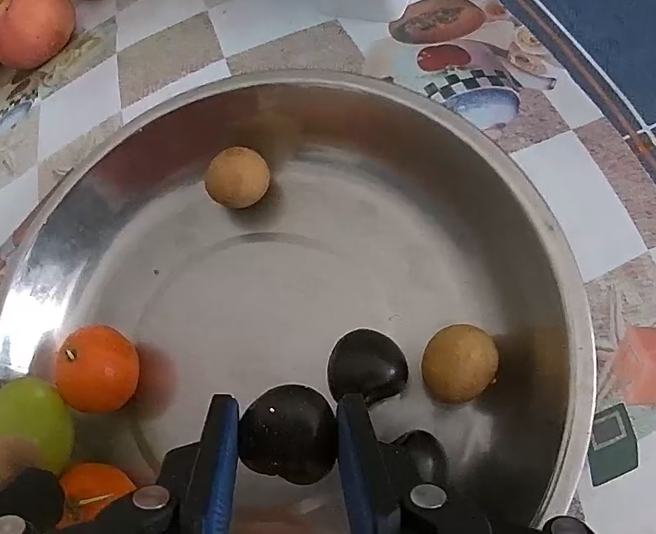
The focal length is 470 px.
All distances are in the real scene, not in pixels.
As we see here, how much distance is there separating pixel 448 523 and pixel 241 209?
0.16 m

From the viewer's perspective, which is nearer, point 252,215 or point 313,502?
point 313,502

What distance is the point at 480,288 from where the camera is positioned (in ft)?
0.52

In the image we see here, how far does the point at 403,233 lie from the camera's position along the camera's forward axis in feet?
0.58

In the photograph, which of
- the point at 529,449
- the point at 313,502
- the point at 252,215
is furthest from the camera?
the point at 252,215

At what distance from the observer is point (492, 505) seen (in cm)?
12.8

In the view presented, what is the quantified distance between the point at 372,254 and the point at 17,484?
0.14m

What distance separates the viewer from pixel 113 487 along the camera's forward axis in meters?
0.14

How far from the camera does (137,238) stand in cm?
20.5

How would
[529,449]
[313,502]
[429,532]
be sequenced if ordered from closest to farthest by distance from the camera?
1. [429,532]
2. [529,449]
3. [313,502]

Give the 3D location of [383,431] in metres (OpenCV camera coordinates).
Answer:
(0.020, 0.056, 0.155)

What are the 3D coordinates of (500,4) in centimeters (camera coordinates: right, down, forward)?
(9.7, -14.2, 21.6)

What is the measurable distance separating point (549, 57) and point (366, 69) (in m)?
0.09

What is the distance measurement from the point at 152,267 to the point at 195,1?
194 mm

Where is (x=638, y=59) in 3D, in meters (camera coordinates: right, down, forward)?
(0.163, -0.107, 0.187)

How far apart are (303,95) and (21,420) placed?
0.544 ft

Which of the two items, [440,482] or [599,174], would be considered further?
[599,174]

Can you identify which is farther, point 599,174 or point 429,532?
point 599,174

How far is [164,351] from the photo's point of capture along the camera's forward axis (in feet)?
0.60

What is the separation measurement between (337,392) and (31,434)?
11.1 centimetres

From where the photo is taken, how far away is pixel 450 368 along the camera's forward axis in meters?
0.14

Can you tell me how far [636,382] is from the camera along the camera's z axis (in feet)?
0.46

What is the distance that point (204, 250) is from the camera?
0.20m
